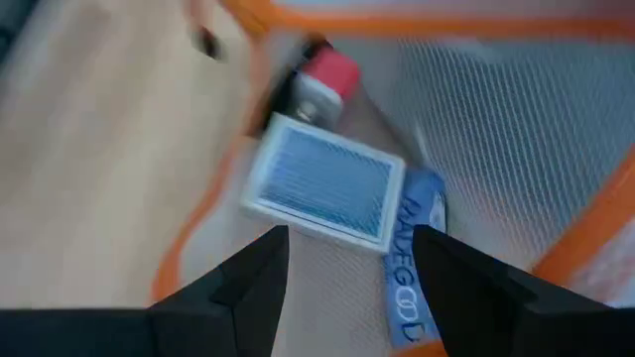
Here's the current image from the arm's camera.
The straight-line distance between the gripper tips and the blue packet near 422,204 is 5 inches.
